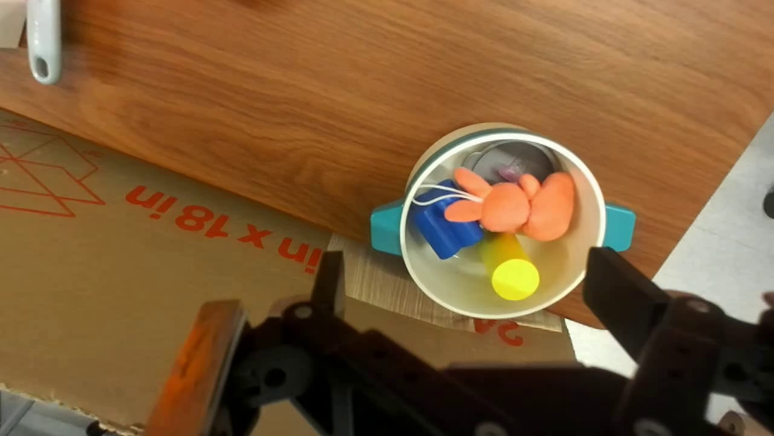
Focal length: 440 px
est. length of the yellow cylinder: 5 cm
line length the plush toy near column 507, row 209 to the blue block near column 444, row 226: 4 cm
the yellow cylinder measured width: 3 cm
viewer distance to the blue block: 30 cm
